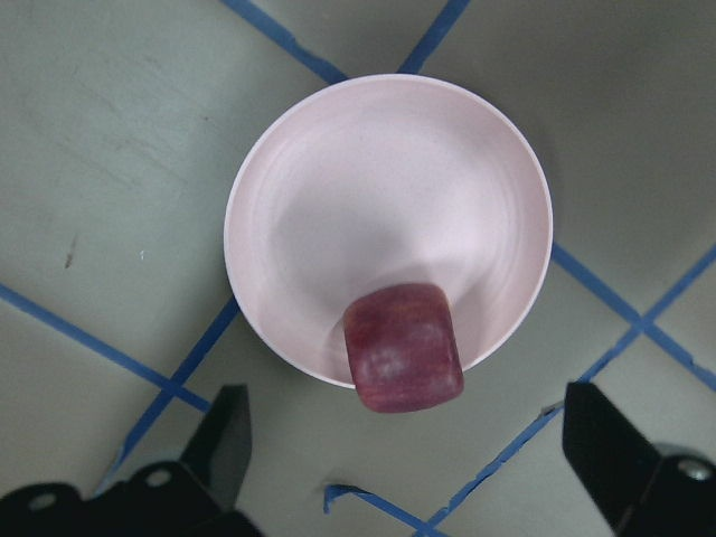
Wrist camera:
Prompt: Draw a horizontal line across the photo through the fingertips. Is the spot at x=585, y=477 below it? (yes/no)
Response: Yes.

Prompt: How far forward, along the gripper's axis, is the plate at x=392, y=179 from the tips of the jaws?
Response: Close to 178 mm.

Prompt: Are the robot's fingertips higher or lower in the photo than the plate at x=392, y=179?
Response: The robot's fingertips are lower in the photo.

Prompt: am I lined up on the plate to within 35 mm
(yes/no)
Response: No

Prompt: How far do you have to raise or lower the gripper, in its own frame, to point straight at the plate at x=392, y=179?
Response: Move 57 mm up.

